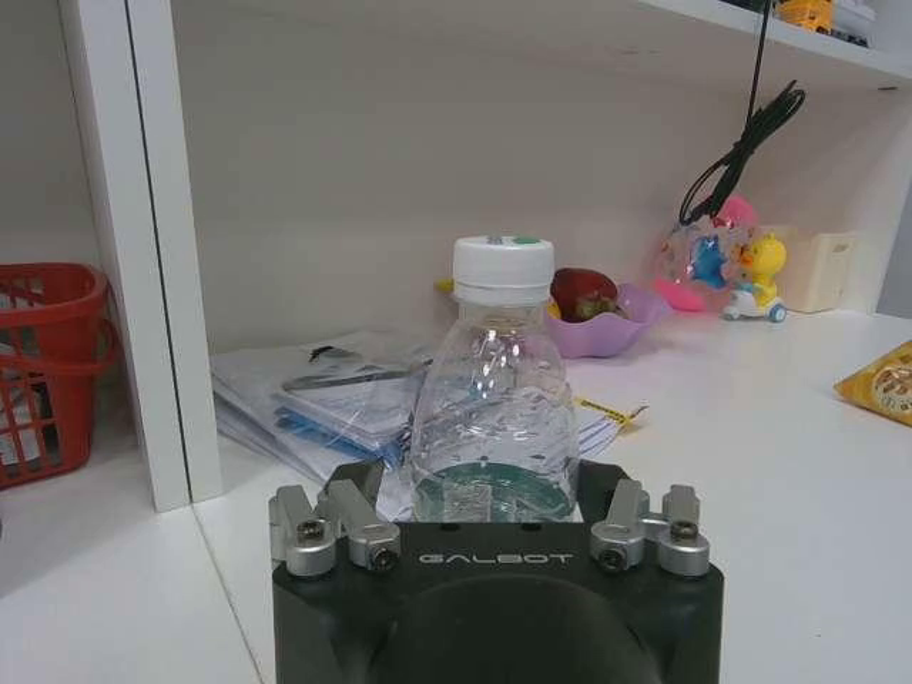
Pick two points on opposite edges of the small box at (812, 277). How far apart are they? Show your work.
True size ≈ 11.8 cm
Opposite edges: (804, 311), (823, 234)
Apparent size = √((823 - 804)² + (311 - 234)²) = 79 px
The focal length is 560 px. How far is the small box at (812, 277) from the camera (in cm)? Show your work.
Distance from the camera = focal length × true size / apparent size = 560 × 11.8 / 79 = 83.6 cm
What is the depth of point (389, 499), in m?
0.324
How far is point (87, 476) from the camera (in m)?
0.363
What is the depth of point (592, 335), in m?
0.582
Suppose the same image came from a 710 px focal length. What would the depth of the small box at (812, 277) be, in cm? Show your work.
Distance from the camera = focal length × true size / apparent size = 710 × 11.8 / 79 = 106.1 cm
